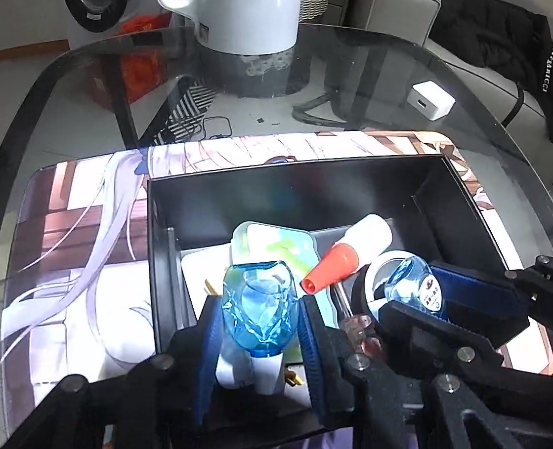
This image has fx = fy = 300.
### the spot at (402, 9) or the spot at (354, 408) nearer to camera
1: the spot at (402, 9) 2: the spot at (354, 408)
2

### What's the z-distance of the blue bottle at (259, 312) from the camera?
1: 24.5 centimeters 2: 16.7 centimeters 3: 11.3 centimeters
3

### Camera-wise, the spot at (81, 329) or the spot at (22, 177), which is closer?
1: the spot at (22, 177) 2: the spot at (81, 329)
2

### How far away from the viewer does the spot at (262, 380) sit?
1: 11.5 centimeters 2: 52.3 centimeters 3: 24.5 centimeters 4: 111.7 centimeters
1

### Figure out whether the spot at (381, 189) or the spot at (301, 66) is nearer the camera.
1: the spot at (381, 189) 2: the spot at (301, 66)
1

